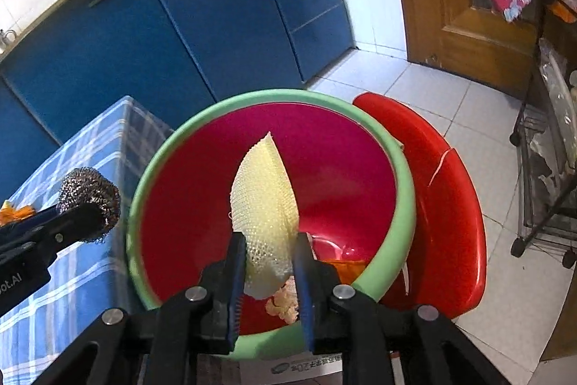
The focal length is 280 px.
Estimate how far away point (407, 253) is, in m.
0.139
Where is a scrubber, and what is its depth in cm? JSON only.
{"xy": [90, 195], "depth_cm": 15.0}
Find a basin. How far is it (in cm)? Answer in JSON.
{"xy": [403, 204], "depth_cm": 15.2}
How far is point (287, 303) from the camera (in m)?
0.346
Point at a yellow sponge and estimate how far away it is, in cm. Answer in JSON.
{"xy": [265, 204], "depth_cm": 12.7}
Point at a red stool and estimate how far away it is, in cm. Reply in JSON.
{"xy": [451, 204], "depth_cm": 20.1}
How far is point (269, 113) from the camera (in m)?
0.292
